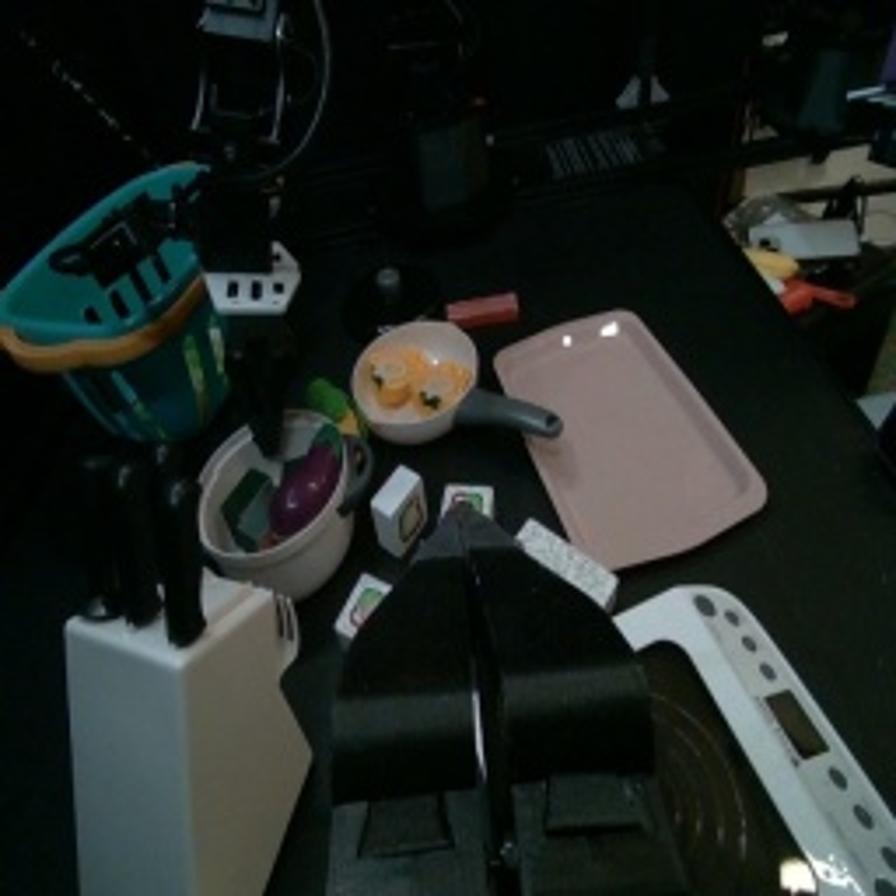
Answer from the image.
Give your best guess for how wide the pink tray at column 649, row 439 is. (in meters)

roughly 0.137 meters

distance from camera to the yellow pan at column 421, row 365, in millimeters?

About 498 millimeters from the camera.

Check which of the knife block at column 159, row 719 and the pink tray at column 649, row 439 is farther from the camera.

The pink tray sits farther back.

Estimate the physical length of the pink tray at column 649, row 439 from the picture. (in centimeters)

I'd say 20.3 centimeters.

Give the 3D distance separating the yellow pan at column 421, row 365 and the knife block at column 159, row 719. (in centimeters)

It comes to 32.2 centimeters.

